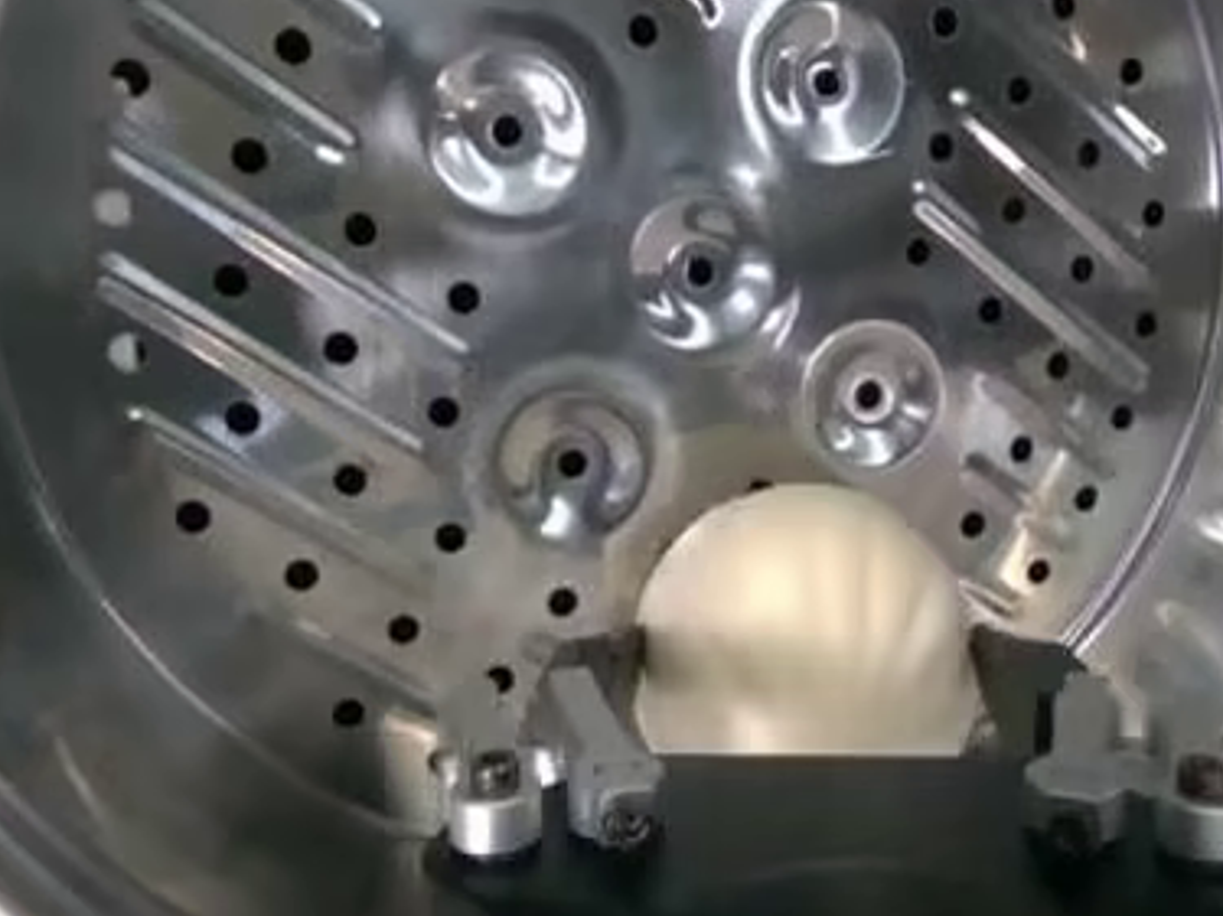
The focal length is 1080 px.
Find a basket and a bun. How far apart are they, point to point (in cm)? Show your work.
Basket: pixel (99, 288), depth ≈ 20.5 cm
Bun: pixel (807, 634), depth ≈ 23.2 cm
Gap across the image ≈ 15.3 cm
Depth gap = 23.2 - 20.5 = 2.7 cm
Distance = sqrt(gap across the image^2 + depth gap^2) = sqrt(15.3^2 + 2.7^2) = 15.5 cm
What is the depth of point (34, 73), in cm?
19.1
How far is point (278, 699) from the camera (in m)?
0.23
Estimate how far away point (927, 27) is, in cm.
24.7
